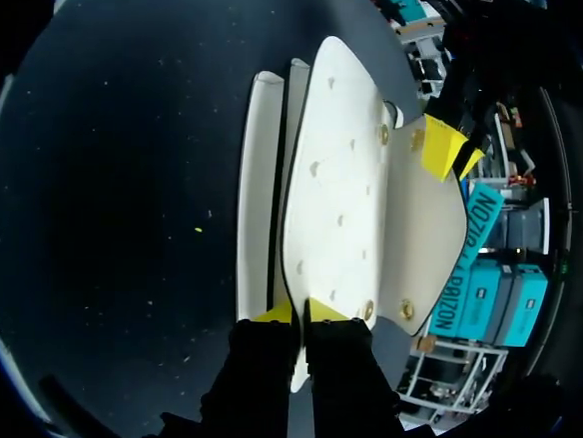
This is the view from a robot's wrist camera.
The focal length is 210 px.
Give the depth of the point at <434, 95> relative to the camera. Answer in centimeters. 198.4 centimeters
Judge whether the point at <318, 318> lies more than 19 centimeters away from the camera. no
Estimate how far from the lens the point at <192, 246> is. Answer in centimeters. 9.8 centimeters
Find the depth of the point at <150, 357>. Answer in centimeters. 7.5 centimeters
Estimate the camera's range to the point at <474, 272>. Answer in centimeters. 62.9 centimeters
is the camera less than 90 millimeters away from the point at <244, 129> no
